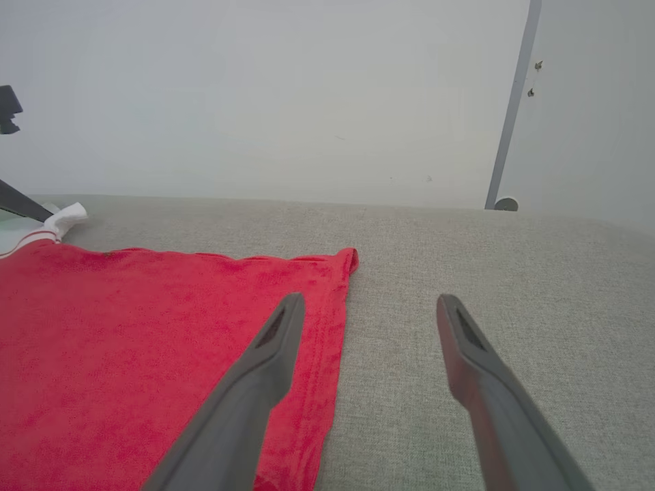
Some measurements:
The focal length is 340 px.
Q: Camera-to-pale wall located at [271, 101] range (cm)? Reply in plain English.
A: I'd estimate 52.8 centimetres.
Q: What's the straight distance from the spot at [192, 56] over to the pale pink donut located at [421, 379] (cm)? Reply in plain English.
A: No pale pink donut in view, so I can't say.
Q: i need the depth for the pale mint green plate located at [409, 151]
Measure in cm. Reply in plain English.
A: I can't tell, because I don't see any pale mint green plate.
